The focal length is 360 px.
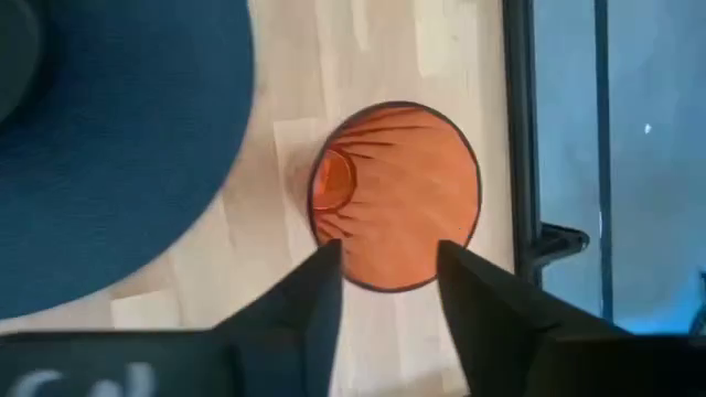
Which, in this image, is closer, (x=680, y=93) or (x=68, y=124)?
(x=68, y=124)

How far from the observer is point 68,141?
0.24m

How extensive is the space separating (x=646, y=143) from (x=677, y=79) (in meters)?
0.36

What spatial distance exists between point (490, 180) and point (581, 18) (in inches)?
62.27

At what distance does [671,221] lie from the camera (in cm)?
181.8

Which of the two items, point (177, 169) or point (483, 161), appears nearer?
point (177, 169)

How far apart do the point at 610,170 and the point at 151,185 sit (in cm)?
193.2

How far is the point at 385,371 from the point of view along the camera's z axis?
0.35 meters

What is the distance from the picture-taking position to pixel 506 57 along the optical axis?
0.36 meters

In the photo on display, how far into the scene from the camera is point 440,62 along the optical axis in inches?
13.37

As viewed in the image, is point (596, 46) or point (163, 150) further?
point (596, 46)

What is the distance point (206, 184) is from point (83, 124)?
0.295 ft

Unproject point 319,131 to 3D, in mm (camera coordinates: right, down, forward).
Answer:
(-27, -57, 306)

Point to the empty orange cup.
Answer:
[395, 196]

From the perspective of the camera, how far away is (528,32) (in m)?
0.36

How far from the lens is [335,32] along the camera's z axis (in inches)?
11.93

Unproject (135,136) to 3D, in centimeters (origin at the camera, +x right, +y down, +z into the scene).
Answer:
(-15.6, -4.5, 25.6)

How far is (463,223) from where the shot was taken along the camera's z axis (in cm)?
18.0
